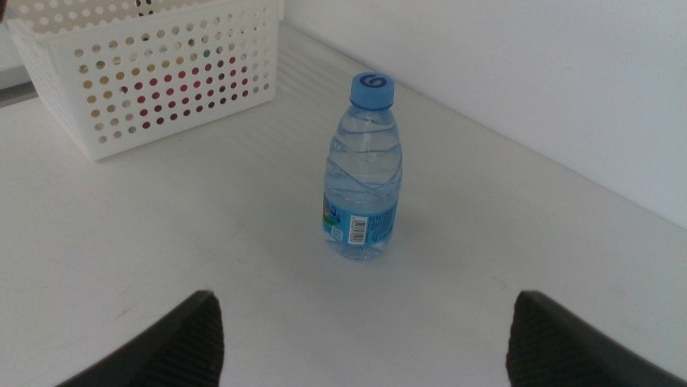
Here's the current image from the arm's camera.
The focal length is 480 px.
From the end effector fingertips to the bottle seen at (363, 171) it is 25.6 centimetres.
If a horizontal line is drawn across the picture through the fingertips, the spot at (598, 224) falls above it.
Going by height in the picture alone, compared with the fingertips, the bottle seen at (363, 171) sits higher.
